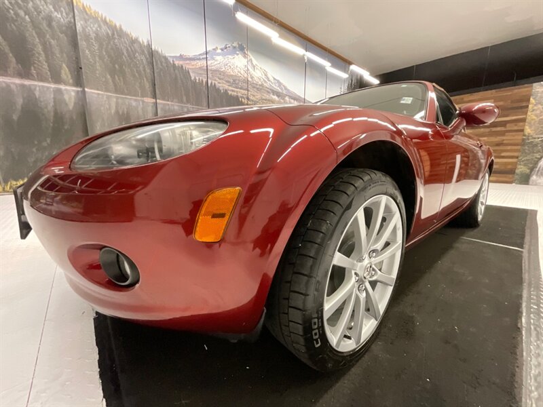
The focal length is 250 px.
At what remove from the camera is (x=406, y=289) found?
1.19 m

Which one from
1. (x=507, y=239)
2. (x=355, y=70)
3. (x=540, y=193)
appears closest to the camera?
(x=507, y=239)

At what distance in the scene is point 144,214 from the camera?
0.53 metres

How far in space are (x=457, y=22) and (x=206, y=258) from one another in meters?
7.74

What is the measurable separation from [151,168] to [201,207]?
142 millimetres

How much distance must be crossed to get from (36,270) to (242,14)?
17.7 ft

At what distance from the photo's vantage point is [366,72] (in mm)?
8695

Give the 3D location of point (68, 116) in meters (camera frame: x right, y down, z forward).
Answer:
(-2.67, -1.15, 3.33)

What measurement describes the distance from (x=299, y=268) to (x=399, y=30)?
735cm

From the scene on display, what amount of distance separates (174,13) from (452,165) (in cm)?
463

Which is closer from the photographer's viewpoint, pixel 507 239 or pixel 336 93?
pixel 507 239

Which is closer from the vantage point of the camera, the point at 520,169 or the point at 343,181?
the point at 343,181

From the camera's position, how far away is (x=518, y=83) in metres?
6.68

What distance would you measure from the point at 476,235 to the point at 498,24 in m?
6.77

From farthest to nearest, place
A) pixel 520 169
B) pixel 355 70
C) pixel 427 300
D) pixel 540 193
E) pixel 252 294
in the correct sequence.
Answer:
pixel 355 70 → pixel 520 169 → pixel 540 193 → pixel 427 300 → pixel 252 294

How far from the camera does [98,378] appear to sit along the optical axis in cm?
72

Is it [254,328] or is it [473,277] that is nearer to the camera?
[254,328]

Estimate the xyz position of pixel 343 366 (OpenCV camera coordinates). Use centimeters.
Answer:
(21, 47, 73)

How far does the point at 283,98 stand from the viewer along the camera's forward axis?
612 centimetres

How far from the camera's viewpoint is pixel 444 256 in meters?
1.54

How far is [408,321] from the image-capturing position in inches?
38.0

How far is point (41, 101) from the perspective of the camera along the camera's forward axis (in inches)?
124

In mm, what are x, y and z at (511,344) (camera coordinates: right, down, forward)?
(807, 476, 852)
